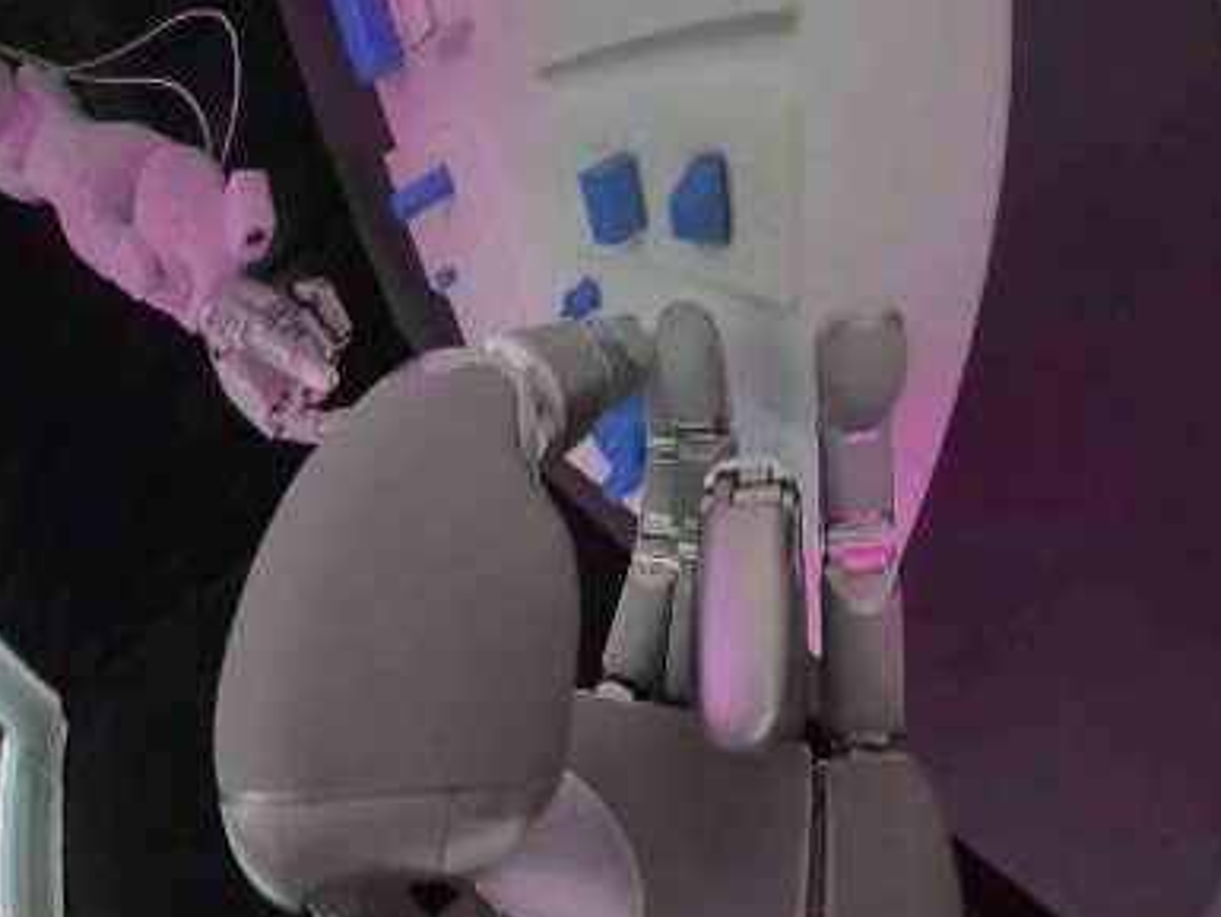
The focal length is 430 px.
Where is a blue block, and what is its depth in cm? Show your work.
Position in the image: (702, 201)
Opposite edges: (700, 157), (700, 242)
Span in pixels = 242 - 157 = 85 px
Real span ≈ 2.1 cm
Depth = focal length · real span / span in pixels = 430 · 2.1 / 85 = 10.6 cm
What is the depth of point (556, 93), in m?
0.156
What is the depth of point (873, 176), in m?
0.090
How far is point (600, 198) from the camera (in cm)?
13.7
